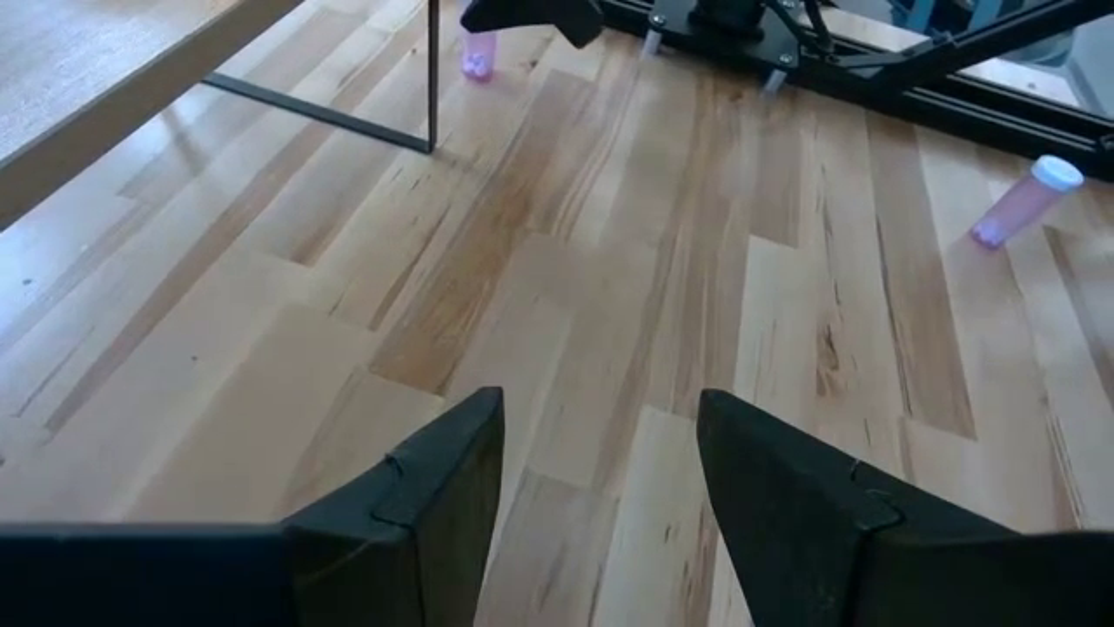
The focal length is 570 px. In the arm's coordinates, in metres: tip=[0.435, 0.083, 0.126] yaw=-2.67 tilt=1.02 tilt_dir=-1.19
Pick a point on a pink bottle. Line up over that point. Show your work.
Pink bottle: at (1053, 180)
Where the gripper would land: (533, 588)
Gap right in the image ≈ 0.309 m
Gap up in the image ≈ 0.230 m
Image right, in the arm's axes = (cos(yaw), sin(yaw)) = (cos(-2.67), sin(-2.67)) = (-0.891, -0.454)
Image up, in the arm's axes = (-sin(yaw), cos(yaw)) = (0.454, -0.891)
Move = gap right · image right + gap up · image up = 0.309 · (-0.891, -0.454) + 0.230 · (0.454, -0.891) = (-0.171, -0.345) m
Goal = tip + move = (0.435, 0.083) + (-0.171, -0.345) = (0.264, -0.262) m
Distance to move = √((-0.171)² + (-0.345)²) = 0.385 m
Already lined up (within 0.02 m)? 0.385 ≥ 0.02, so no
